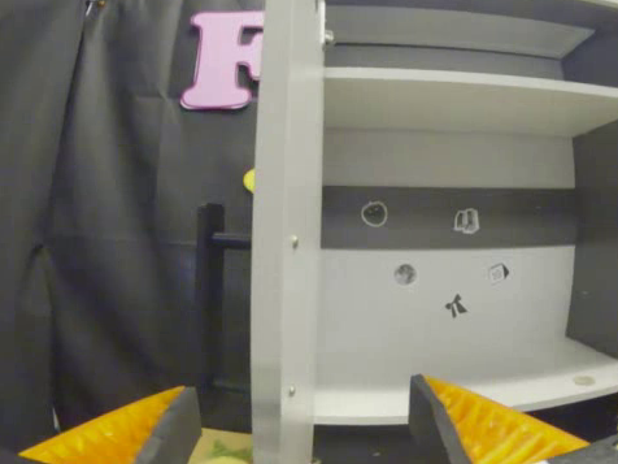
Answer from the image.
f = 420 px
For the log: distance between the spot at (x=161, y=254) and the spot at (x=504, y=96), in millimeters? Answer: 790 mm.
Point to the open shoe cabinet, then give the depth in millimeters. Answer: (x=461, y=98), 451 mm
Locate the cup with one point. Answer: I don't see the cup anywhere in the frame.
